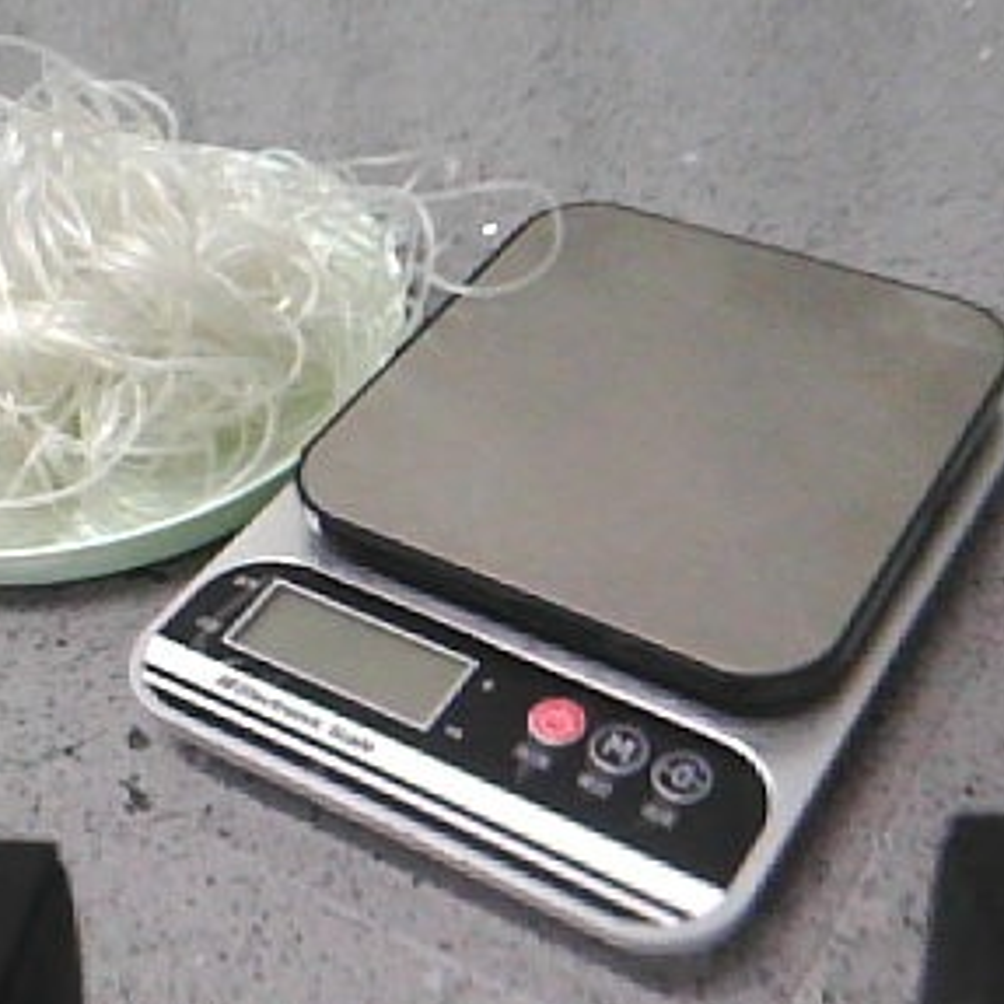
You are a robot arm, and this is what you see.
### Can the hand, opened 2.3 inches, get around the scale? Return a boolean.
False

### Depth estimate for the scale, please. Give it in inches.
14.5

